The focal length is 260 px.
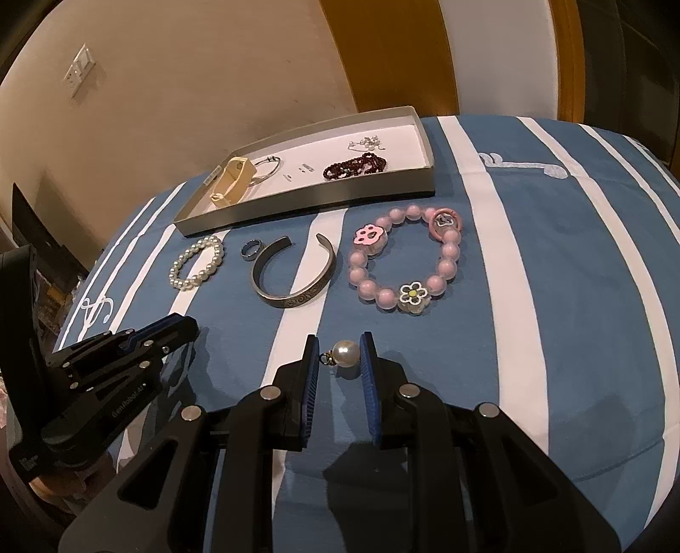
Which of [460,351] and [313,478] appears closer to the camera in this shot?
[313,478]

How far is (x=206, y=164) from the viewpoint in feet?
1.614

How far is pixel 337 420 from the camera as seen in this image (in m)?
0.120

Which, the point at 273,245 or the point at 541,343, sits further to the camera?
the point at 273,245

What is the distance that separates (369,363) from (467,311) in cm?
7.4

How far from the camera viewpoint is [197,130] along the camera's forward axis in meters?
0.425

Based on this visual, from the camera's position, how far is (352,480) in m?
0.098

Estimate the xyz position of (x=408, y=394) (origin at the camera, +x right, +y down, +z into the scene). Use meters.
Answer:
(0.022, 0.037, 0.075)

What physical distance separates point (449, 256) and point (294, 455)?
145mm

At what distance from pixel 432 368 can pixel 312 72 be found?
17.06 inches

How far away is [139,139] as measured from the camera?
432 mm

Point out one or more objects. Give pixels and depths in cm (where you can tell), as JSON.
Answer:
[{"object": "pink bead bracelet", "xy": [406, 260]}, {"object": "tray", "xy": [306, 204], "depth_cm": 23.0}]

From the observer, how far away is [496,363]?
4.42 inches

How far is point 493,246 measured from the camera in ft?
0.513

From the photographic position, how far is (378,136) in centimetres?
30.8

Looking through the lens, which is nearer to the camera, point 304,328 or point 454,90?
point 304,328

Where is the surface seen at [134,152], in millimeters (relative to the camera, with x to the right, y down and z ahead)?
(-522, -318, 461)

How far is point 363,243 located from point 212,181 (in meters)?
0.291
